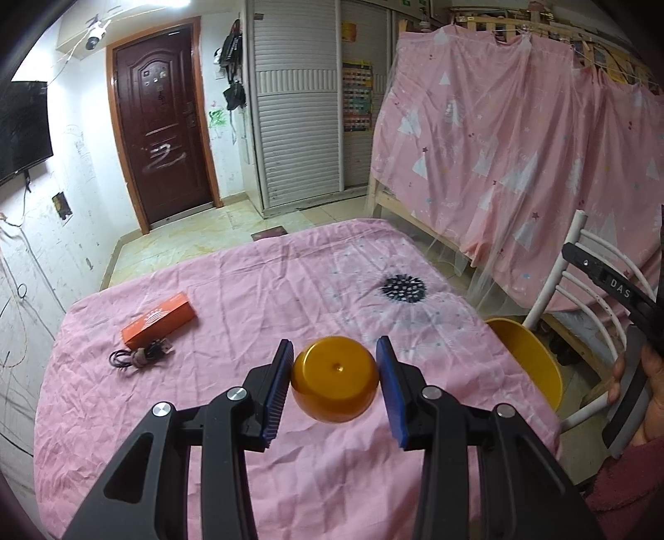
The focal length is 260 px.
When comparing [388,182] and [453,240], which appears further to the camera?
[388,182]

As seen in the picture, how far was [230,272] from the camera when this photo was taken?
312 millimetres

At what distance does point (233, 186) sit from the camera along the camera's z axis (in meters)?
2.319

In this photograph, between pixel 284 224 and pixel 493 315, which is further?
pixel 284 224

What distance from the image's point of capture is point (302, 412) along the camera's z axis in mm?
183

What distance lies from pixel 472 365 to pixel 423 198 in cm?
135.9

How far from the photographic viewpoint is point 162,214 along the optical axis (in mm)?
2108

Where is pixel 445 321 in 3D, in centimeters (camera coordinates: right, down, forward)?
(11.9, 4.0, 24.9)

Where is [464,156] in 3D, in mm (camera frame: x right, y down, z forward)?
(700, -675, 1112)

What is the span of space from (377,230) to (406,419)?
0.330 metres

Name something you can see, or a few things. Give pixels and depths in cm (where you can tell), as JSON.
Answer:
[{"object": "coiled black cable", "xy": [138, 356]}, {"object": "yellow bin", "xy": [527, 366]}, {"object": "brown door", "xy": [159, 150], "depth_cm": 175.2}, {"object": "white chair", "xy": [557, 268]}, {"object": "orange ball", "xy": [334, 385], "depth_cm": 9.6}, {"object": "orange box", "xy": [159, 320], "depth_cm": 22.4}]

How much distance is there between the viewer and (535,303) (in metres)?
0.470

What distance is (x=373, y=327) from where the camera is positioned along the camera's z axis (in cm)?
24.7

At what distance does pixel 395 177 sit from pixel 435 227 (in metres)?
0.431

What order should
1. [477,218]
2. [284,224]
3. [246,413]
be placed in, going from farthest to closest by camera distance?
[284,224] > [477,218] > [246,413]

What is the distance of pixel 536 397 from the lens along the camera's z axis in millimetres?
171

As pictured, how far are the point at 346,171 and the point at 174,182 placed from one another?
1.704m

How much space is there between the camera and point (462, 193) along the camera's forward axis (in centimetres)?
118.0
